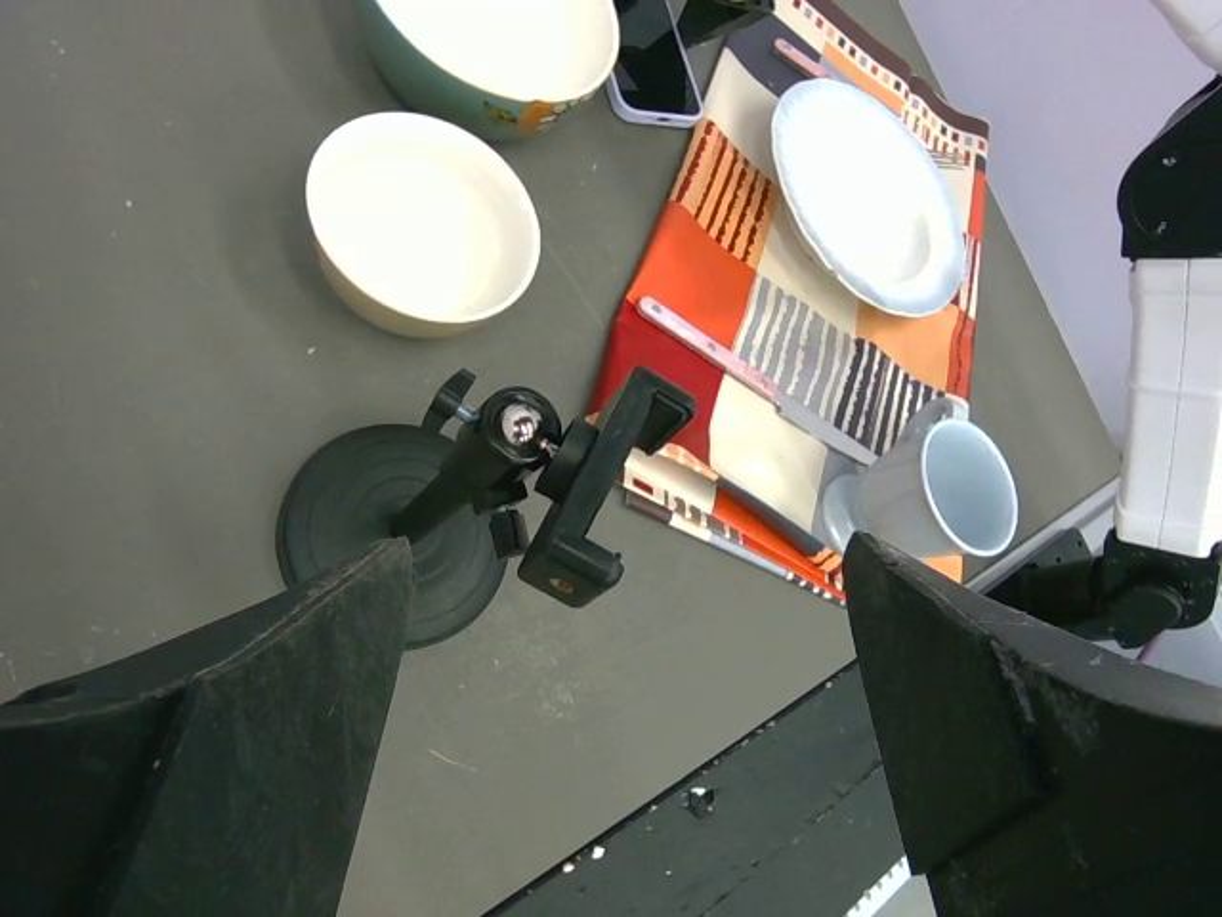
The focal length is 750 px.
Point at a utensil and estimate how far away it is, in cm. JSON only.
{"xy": [673, 323], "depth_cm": 48.8}
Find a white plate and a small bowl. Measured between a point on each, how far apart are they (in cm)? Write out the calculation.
White plate: pixel (867, 195), depth ≈ 61.9 cm
Small bowl: pixel (422, 218), depth ≈ 40.7 cm
Difference across the image ≈ 32.7 cm
Depth difference = 61.9 - 40.7 = 21.2 cm
Total distance = √(difference across the image² + depth difference²) = √(32.7² + 21.2²) = 39.0 cm
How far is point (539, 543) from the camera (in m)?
0.213
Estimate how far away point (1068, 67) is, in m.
0.727
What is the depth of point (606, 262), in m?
0.487
